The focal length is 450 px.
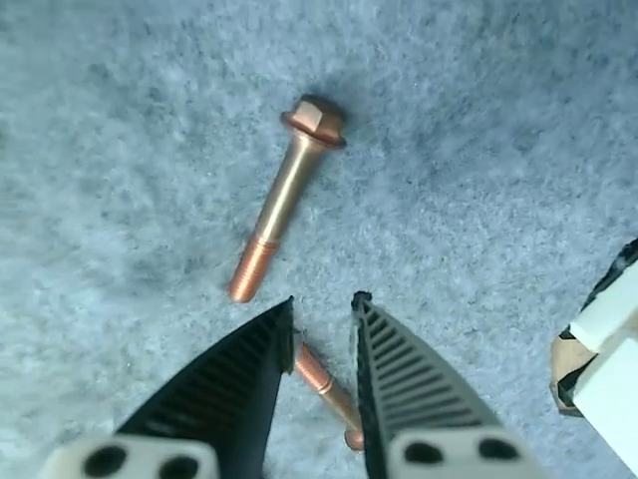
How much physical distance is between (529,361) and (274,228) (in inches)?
6.01

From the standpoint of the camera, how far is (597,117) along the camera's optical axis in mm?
156

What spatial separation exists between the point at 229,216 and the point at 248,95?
0.039 meters

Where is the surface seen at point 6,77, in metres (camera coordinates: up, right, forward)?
(0.041, -0.079, 0.113)

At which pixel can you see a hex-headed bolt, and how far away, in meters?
(290, 195), 0.137 meters

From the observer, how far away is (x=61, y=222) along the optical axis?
0.136 metres

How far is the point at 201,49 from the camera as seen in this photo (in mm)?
119

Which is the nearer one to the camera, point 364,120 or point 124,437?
point 124,437

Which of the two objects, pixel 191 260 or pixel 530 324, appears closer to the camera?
pixel 191 260

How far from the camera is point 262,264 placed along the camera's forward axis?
0.497 feet

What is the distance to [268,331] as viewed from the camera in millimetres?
115

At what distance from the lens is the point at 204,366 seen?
0.100m

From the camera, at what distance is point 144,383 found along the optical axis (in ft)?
0.580

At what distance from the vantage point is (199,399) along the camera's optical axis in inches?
3.54

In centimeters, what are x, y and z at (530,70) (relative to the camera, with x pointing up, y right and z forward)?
(5.3, 6.7, 14.2)

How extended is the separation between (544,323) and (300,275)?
12.0 cm

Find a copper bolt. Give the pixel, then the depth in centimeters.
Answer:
(324, 379), 18.5 centimeters

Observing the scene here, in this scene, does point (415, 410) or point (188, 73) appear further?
point (188, 73)

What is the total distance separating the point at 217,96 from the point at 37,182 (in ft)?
0.187
